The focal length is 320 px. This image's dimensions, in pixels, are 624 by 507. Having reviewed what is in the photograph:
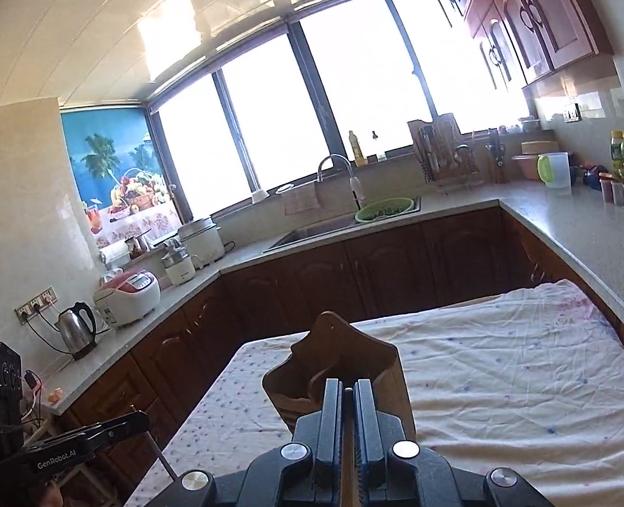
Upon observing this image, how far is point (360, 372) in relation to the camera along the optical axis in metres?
0.34

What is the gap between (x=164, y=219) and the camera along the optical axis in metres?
2.33

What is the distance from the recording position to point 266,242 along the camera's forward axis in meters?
1.99

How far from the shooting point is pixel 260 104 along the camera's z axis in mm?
2141

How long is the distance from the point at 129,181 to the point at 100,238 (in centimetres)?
53.6

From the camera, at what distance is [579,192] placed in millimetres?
913

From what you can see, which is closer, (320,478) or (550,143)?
(320,478)

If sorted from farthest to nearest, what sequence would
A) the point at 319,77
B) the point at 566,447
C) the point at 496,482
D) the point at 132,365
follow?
1. the point at 319,77
2. the point at 132,365
3. the point at 566,447
4. the point at 496,482

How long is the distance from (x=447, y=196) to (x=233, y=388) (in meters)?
1.36

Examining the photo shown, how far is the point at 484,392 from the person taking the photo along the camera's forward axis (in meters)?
0.36

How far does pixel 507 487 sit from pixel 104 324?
1.88 metres

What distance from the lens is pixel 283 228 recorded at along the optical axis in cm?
213.5

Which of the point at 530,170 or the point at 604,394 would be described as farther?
the point at 530,170

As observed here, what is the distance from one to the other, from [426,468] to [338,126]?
7.057 ft

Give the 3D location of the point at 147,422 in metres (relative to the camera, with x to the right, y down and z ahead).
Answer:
(-0.144, 0.135, 0.218)

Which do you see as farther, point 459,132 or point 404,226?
point 459,132

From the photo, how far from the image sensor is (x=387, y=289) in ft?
4.78

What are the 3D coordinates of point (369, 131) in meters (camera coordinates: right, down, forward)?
(0.335, -0.772, 1.880)

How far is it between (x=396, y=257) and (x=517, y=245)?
0.54 meters

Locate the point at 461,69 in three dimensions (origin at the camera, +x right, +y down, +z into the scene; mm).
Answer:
(891, -1215, 1638)

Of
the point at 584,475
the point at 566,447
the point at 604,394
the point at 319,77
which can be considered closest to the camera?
the point at 584,475

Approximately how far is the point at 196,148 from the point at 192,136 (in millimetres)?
105

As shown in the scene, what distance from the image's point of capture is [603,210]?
67.0cm
